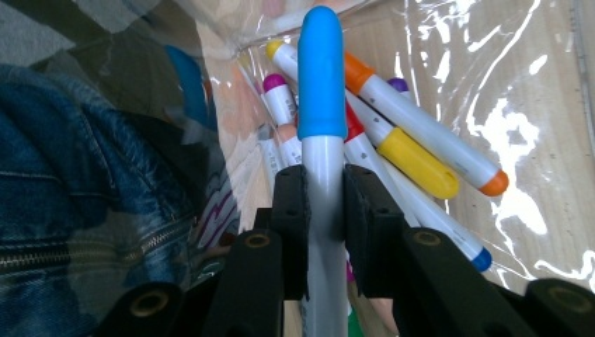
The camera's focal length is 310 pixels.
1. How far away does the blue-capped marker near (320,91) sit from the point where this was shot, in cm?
10.8 cm
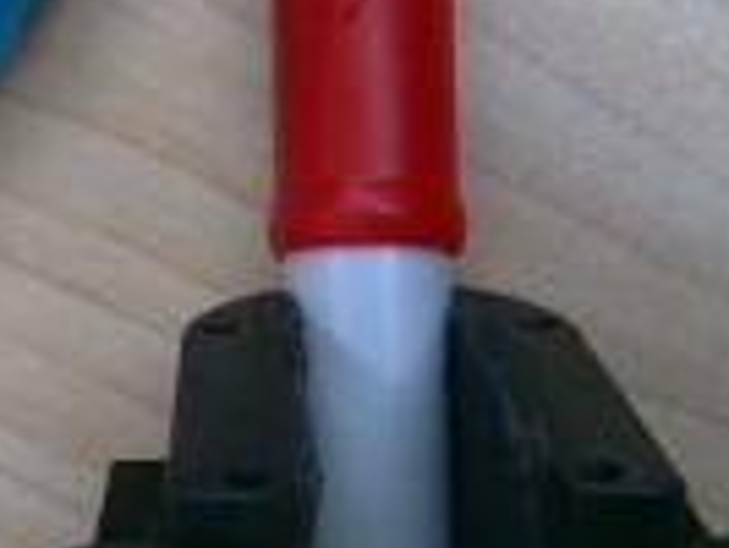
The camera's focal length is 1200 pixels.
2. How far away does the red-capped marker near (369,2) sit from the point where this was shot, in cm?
8.7 cm
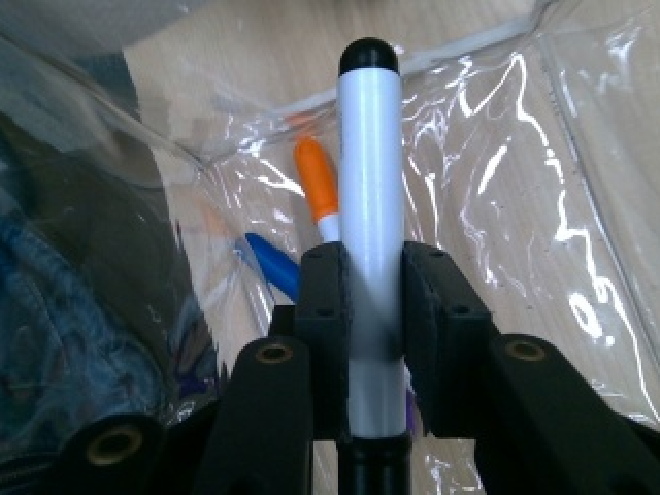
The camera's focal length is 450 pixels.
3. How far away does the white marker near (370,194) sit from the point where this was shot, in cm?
10.3 cm
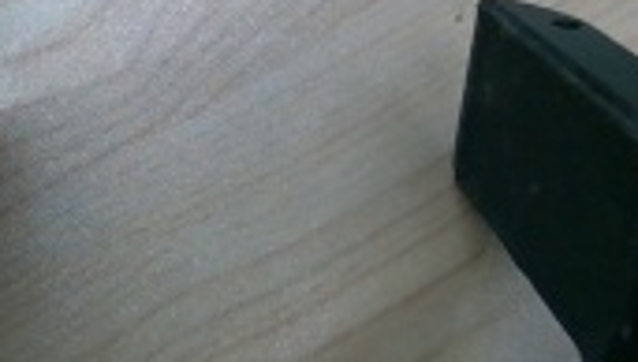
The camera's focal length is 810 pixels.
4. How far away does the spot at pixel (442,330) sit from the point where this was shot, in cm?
10.6 cm
